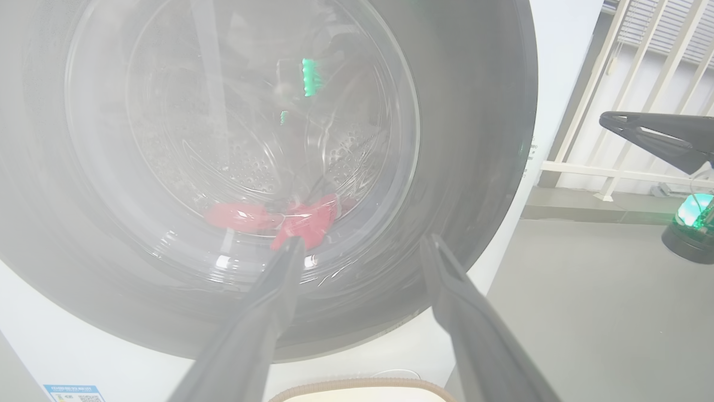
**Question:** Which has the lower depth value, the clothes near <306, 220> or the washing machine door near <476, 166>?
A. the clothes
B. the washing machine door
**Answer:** B

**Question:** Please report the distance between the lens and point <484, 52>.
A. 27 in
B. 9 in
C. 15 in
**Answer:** B

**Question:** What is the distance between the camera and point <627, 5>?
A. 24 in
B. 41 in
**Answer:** B

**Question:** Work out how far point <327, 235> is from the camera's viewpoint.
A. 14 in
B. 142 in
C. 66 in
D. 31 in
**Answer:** A

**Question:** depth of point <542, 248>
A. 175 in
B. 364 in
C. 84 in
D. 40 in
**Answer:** D

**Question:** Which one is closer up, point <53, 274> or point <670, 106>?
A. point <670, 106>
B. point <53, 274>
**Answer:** B

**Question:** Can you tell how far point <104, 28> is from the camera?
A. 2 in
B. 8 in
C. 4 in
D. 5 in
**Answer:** B

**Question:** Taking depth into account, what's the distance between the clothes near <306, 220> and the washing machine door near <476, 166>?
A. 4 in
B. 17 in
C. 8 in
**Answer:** C

